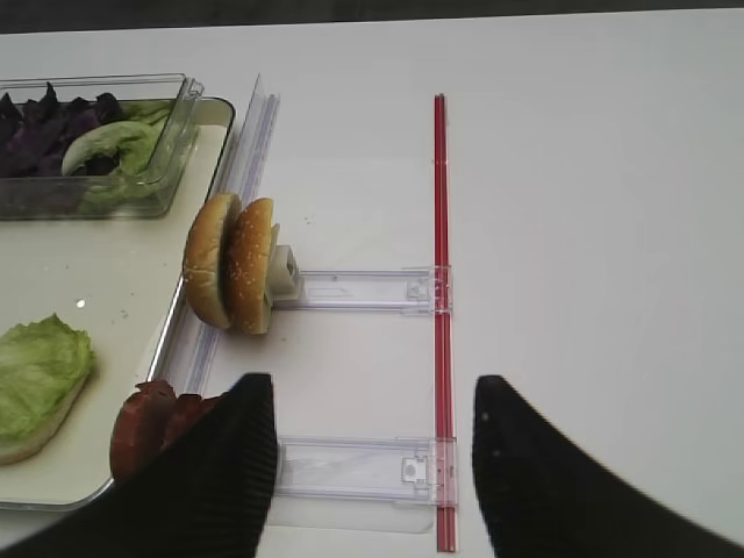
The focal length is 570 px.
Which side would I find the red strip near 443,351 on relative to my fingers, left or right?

Right.

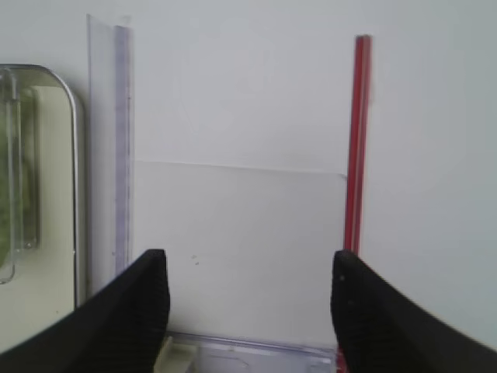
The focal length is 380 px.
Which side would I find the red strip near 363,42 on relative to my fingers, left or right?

Right.

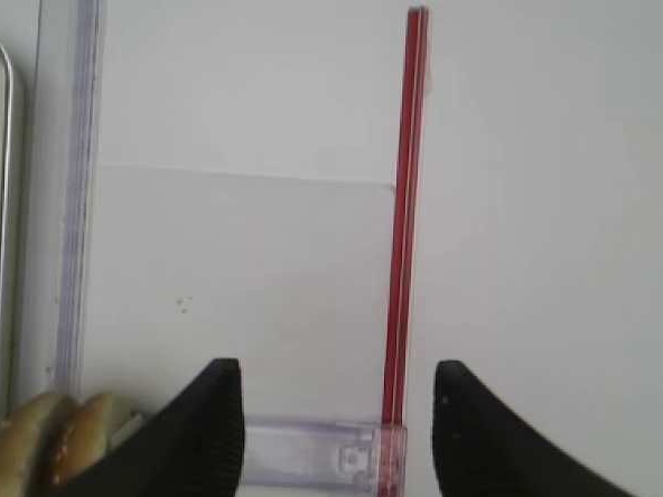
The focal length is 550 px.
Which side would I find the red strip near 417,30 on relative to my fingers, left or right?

Right.

